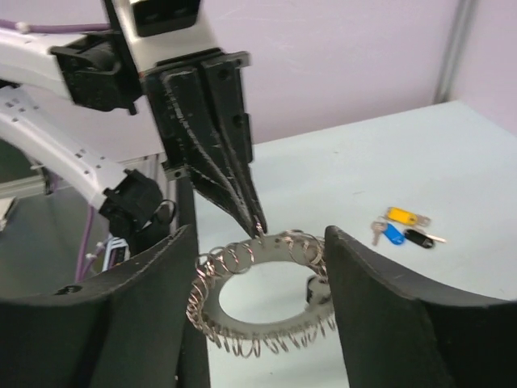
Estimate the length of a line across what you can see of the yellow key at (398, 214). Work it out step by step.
Actual span ≈ 5.1 cm
Edge pixels: (387, 211), (417, 221)
Apparent span = √((417 - 387)² + (221 - 211)²) = 32 px
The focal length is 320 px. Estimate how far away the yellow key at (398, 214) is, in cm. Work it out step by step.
Depth = focal length · actual span / apparent span = 320 · 5.1 / 32 = 51.0 cm
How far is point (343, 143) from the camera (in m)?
0.735
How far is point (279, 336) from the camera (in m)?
0.239
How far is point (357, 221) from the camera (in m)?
0.554
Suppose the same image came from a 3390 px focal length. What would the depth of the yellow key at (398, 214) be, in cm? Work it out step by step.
Depth = focal length · actual span / apparent span = 3390 · 5.1 / 32 = 540.3 cm
